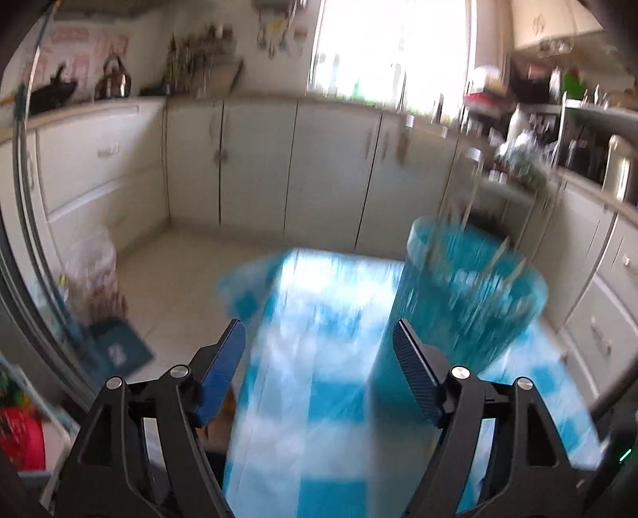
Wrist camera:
(1) Tell me the depth offset from pixel (125, 135) to pixel (443, 98).
Solution: 39.1 cm
(2) What depth would a depth sensor at the camera report for pixel (334, 49)?
Solution: 119.2 cm
(3) Tell me if pixel (483, 184) is beyond 40 cm from the camera. True or false?
Solution: true
(4) What's the depth to pixel (305, 264)?
Solution: 40.5 cm
